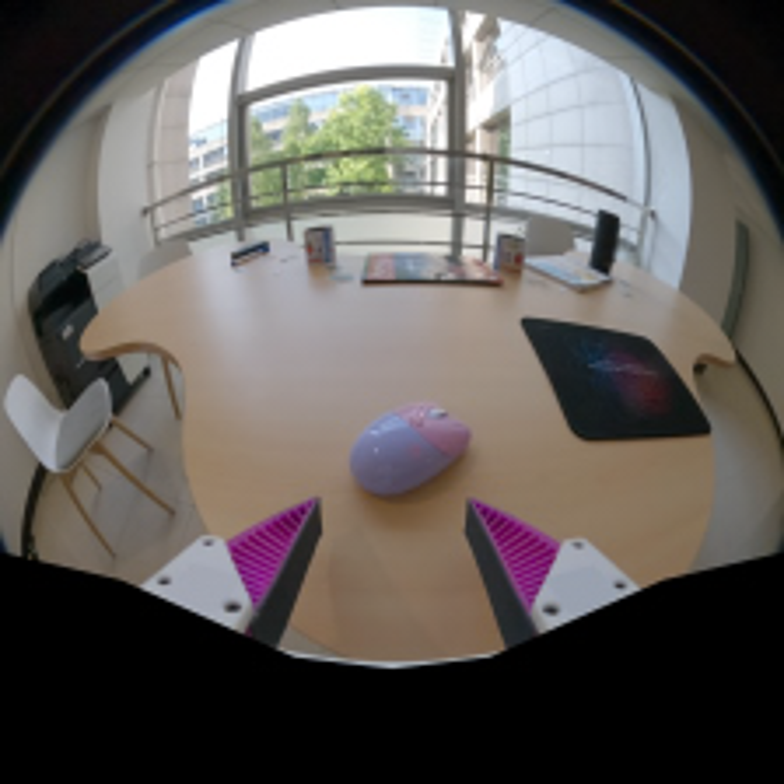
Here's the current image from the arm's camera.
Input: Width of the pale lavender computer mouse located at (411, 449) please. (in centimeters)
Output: Approximately 5.7cm.
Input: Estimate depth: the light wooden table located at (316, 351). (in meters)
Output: It's 0.368m away.
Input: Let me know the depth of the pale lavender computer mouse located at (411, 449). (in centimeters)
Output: About 21.4cm from the camera.
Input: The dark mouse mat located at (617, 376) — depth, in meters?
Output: About 0.329m.
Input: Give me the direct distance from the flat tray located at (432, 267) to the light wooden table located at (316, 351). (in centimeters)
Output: My estimate is 36.2cm.
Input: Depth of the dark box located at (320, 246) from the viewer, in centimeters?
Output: Depth: 63.1cm.
